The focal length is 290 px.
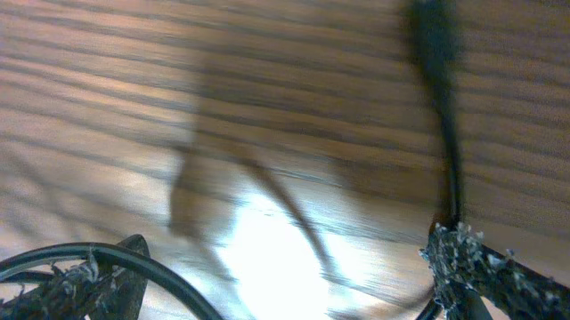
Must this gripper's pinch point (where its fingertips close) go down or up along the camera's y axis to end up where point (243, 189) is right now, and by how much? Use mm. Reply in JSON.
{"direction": "up", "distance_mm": 24}

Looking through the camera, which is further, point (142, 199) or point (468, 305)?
point (142, 199)

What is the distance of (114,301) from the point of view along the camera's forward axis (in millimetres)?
79

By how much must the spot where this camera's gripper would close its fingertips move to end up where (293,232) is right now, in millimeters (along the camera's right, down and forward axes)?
(4, -9, 7)

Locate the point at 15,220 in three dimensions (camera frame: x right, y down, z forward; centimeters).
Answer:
(-11.1, 2.5, 11.9)

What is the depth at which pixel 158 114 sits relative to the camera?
0.098 m

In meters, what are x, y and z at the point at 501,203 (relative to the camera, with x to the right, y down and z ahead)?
(0.068, 0.014, 0.089)

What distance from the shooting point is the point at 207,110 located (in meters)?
0.095

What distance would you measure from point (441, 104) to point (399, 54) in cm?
1.9

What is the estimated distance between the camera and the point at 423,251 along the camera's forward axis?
9.3 centimetres

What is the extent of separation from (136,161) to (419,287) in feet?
0.359

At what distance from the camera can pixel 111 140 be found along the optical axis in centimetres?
10.3

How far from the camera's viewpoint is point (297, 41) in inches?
3.38

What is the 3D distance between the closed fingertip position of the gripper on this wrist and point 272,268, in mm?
14

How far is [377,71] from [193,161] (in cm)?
6.6

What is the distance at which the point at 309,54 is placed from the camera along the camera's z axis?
0.284ft

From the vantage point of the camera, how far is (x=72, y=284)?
6.8 cm

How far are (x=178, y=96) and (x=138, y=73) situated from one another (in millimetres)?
16

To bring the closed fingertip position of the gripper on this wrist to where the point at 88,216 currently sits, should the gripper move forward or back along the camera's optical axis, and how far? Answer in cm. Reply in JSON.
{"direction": "forward", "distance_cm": 1.8}

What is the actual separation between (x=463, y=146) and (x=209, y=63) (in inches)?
3.23

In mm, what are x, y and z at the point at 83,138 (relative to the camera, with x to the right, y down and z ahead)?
(-73, -8, 105)

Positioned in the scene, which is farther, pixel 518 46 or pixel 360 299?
pixel 360 299

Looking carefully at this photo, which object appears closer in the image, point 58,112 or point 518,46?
point 518,46

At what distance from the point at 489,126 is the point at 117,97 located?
119 mm

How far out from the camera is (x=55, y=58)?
9.8 cm
